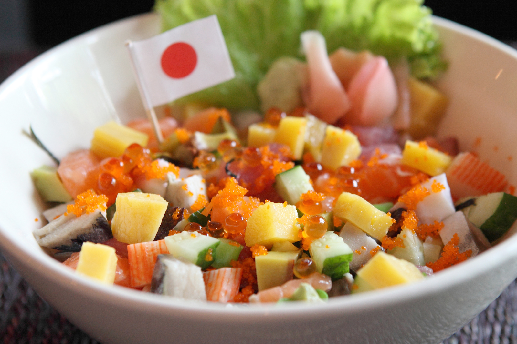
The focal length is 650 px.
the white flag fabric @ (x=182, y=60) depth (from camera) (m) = 0.24
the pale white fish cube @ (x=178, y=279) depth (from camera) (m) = 0.17
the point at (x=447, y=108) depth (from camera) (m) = 0.26
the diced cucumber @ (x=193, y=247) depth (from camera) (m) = 0.18
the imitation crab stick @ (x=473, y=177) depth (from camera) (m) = 0.22
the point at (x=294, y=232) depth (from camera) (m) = 0.19
